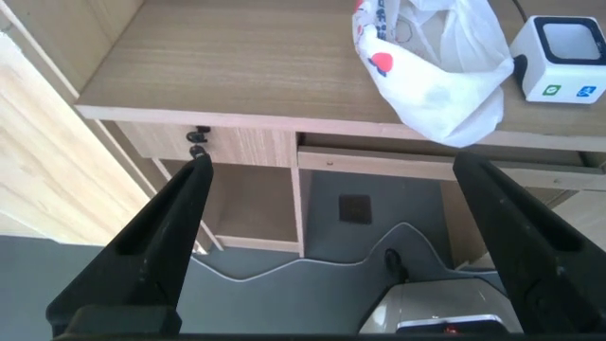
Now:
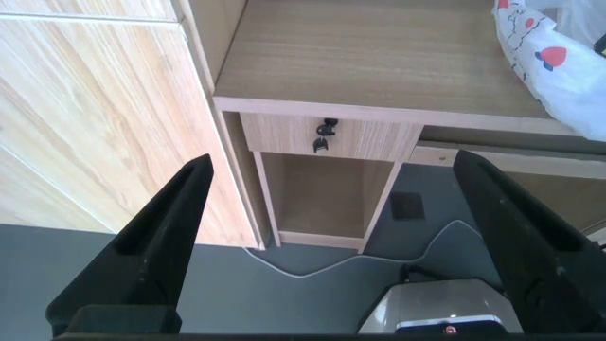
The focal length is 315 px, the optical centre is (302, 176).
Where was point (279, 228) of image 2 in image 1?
[215, 232]
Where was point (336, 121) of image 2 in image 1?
[209, 128]
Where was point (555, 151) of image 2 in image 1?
[440, 155]
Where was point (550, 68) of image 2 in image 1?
[384, 74]
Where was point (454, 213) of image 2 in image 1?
[400, 215]
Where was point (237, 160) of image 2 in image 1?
[133, 167]
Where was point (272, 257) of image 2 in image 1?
[213, 261]
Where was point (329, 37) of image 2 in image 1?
[211, 43]
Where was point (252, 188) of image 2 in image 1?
hidden
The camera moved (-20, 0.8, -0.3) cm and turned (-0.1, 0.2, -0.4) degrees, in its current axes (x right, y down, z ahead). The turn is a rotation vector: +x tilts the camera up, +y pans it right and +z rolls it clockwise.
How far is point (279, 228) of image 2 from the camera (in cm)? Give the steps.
Same point in image 1: (215, 232)
Lens distortion: small
Corrected for the turn = (215, 232) rotated by (0.1, -0.2, 0.4) degrees = (213, 231)
Parallax in x = 213 - 279 = -66 px
Pixels from centre = 213 - 302 = -89 px
Depth = (focal length * move right - pixels from centre * move ahead) / parallax = (315 * (-20) - (-89) * (-0.3)) / (-66) = (-6300 - 26.7) / (-66) = -6326.7 / (-66) = 95.9 cm
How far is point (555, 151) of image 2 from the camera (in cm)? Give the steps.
Same point in image 1: (440, 155)
Lens distortion: small
Corrected for the turn = (440, 155) rotated by (0.1, -0.2, 0.4) degrees = (439, 155)
Parallax in x = 439 - 555 = -116 px
Pixels from centre = 439 - 302 = 137 px
Depth = (focal length * move right - pixels from centre * move ahead) / parallax = (315 * (-20) - 137 * (-0.3)) / (-116) = (-6300 - (-41.1)) / (-116) = -6258.9 / (-116) = 54.0 cm
